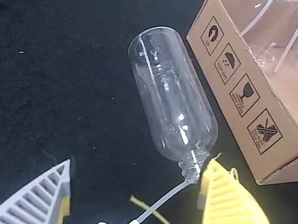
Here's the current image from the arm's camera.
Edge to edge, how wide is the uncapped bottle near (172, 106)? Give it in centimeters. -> About 4.2 cm, judging by the image.
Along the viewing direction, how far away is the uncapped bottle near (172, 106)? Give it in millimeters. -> Close to 216 mm.
